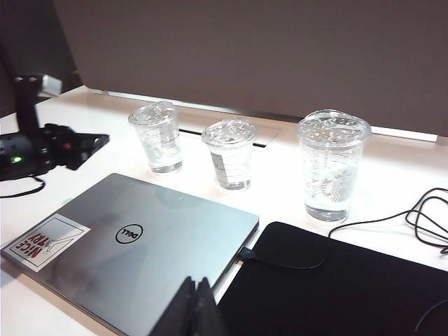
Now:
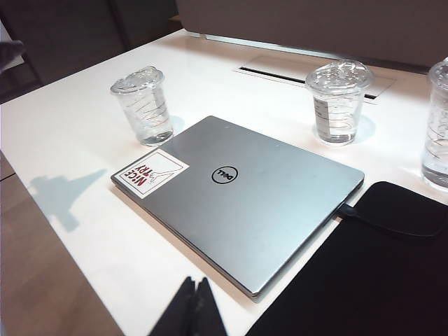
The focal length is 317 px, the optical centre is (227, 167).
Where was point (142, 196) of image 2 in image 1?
[37, 269]
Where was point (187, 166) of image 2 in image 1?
[89, 229]
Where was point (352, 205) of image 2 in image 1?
[251, 248]
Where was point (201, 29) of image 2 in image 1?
[103, 86]
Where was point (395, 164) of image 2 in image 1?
[284, 204]
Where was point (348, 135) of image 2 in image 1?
[245, 181]
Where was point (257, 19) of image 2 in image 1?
[156, 78]
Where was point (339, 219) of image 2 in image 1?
[241, 262]
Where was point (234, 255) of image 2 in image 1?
[141, 318]
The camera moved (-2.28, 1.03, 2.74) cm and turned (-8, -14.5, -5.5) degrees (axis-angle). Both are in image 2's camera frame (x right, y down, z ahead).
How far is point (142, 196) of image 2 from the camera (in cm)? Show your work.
Same point in image 1: (37, 269)
Lens distortion: small
Corrected for the turn = (37, 269) rotated by (8, 14.5, 5.5) degrees = (132, 201)
Parallax in x = 132 − 142 = -10 px
Pixels from centre = 132 − 227 = -95 px
Depth = (focal length × move right − pixels from centre × move ahead) ÷ parallax = (317 × (-2.28) − (-95) × 2.74) ÷ (-10) = (-722.76 − (-260.3)) ÷ (-10) = -462.46 ÷ (-10) = 46.2 cm
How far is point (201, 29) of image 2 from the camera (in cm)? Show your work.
Same point in image 1: (103, 86)
Lens distortion: small
Corrected for the turn = (103, 86) rotated by (8, 14.5, 5.5) degrees = (195, 36)
Parallax in y = 36 − 29 = 7 px, too small to triangulate
Estimated depth ≈ 106.8 cm
